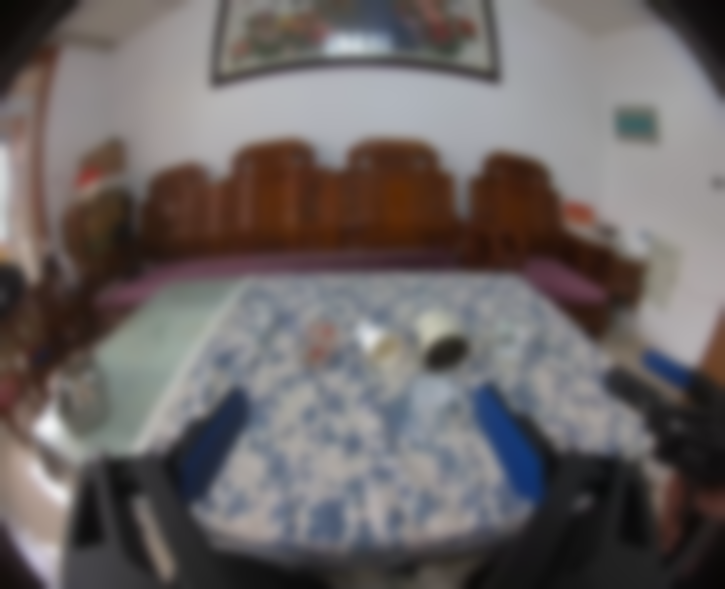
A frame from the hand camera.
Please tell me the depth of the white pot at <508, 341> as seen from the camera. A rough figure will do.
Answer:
52 cm
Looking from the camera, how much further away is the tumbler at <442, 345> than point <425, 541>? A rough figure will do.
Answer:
26 cm
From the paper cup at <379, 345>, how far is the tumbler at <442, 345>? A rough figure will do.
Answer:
11 cm
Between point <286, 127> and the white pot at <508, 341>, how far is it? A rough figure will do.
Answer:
158 cm
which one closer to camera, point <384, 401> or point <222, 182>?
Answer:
Point <384, 401>
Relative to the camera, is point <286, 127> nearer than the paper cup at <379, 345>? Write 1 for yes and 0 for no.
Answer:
0
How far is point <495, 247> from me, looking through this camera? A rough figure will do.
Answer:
98 cm
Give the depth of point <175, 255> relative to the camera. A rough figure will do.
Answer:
152 cm
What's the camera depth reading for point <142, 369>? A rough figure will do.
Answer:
47 cm
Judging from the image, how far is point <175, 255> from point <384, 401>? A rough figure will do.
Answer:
173 cm
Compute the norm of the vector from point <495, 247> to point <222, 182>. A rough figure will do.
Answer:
153 cm
